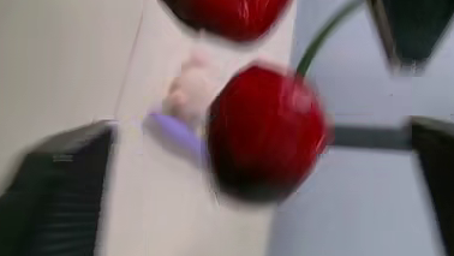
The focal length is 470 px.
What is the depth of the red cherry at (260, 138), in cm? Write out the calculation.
Physical span ≈ 2.5 cm
Edge pixels: (225, 191), (300, 78)
Span in the image = sqrt((300 - 225)^2 + (191 - 78)^2) = 136 px
Distance from the camera = focal length * physical span / span in the image = 470 * 2.5 / 136 = 8.6 cm
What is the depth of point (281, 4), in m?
0.097
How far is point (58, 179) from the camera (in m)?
0.071
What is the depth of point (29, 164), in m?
0.075
